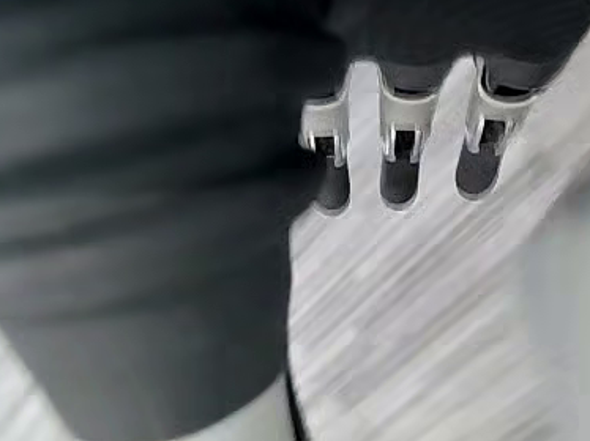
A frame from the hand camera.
Input: What distance separates pixel 286,224 from the camera? (in millimeters) Leave out the unit.
Output: 64
Input: Given pixel 32,96 and pixel 399,106, return the one closer to the camera.
Output: pixel 32,96
Input: How far away from the viewer does pixel 390,186 sit? (in millimeters) Leave out the unit.
Output: 192
Input: More than 32 mm between the camera and pixel 90,136?
Output: Yes
Input: Give me the direct distance from pixel 433,25 to pixel 390,186. (in millimeters) Leave out the unit.
Output: 113
Input: Range to pixel 333,248? (in millimeters) Leave out the unit.
Output: 738
Input: Quick one: depth of pixel 433,25? (in millimeters) Leave out the unit.
Output: 81
